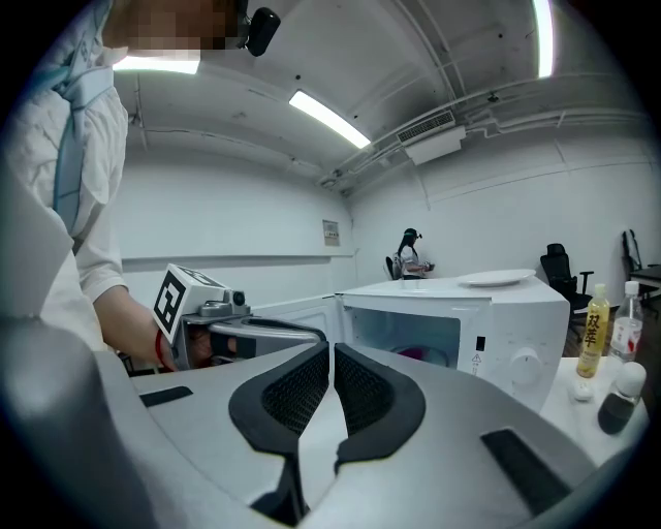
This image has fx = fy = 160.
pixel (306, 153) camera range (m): 2.44
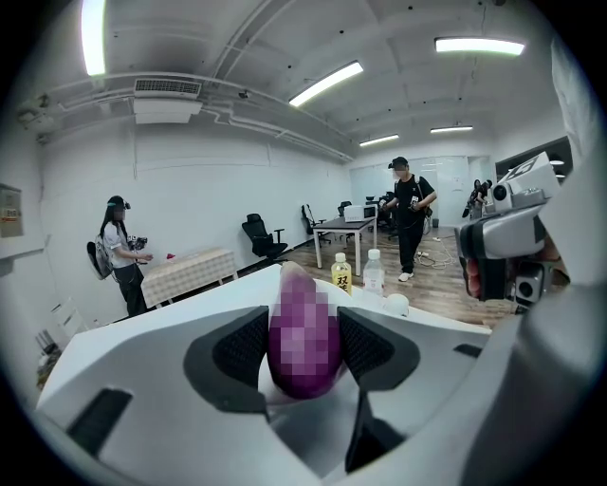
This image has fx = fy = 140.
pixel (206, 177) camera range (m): 2.15
